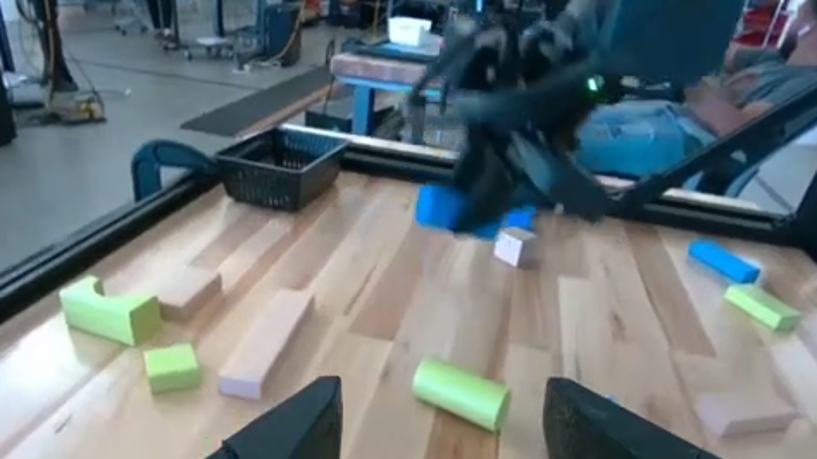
Q: To bring the tan wood block @ (250, 364) and the gripper together by moving only the gripper, which way should it go in the camera view: right or left?
a) right b) left
A: b)
Q: Would moving the light green cylinder @ (450, 387) rightward in the camera view bring it horizontally closer to the tan wood block @ (250, 364)?
a) no b) yes
A: a)
